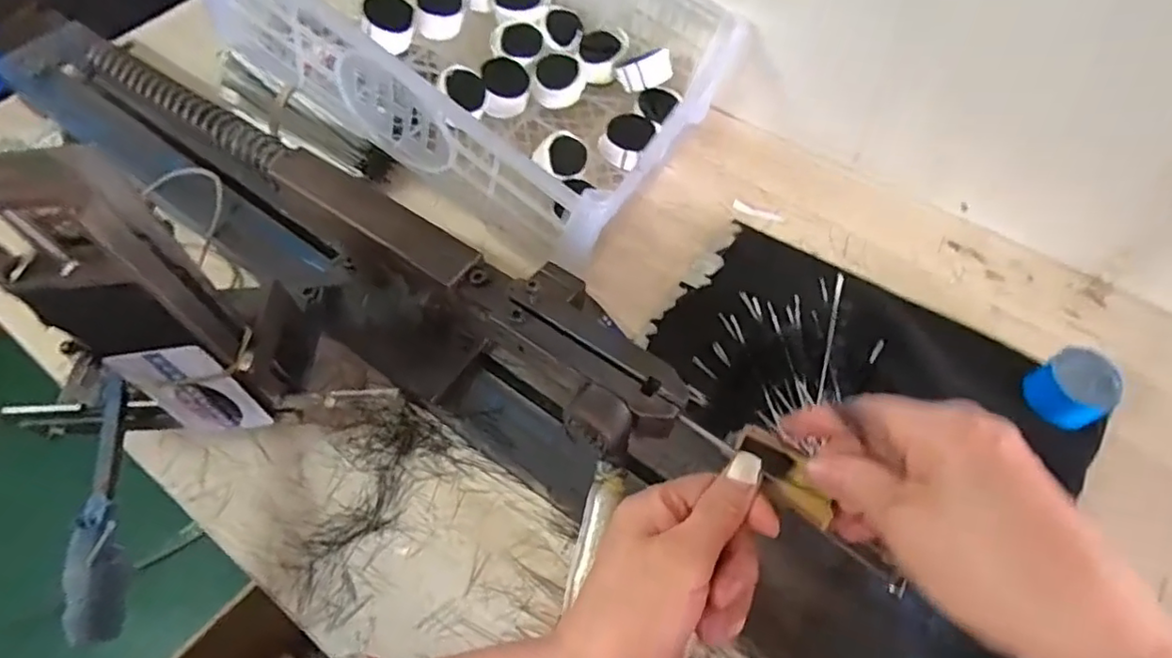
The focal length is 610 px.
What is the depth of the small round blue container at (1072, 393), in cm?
45.8
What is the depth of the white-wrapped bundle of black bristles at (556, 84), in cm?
60.4
